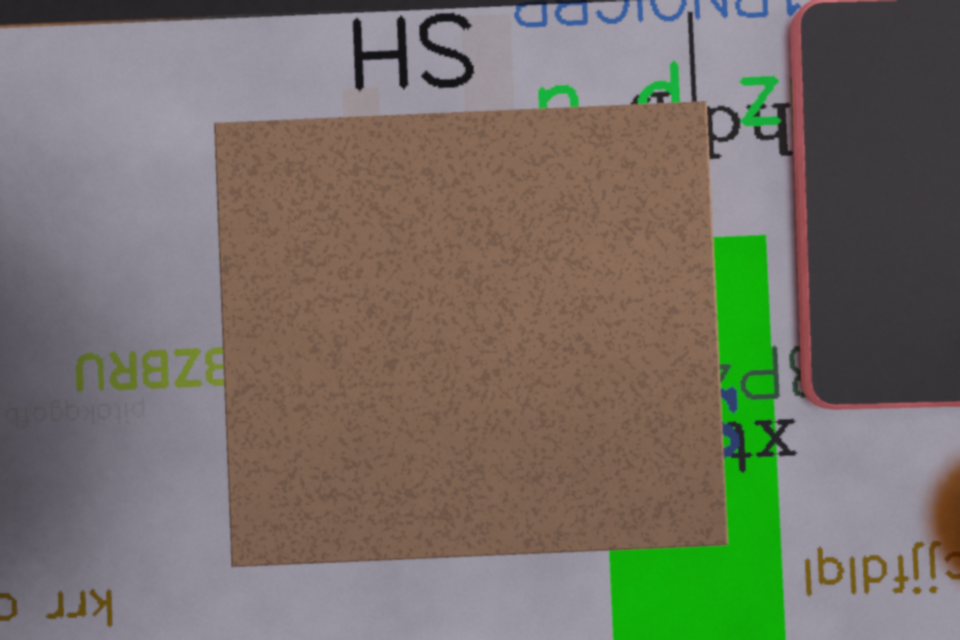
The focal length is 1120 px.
Is the separation between the box seen at (x=469, y=334) and the camera under 15 cm?
no
How long would a straight line from the box seen at (x=469, y=334) to the spot at (x=146, y=471) be, in cm? Tell me briefly.
They're about 14.2 cm apart.
depth of the spot at (x=697, y=497)
Give it in cm. Tell me briefly.
Depth: 37.2 cm.
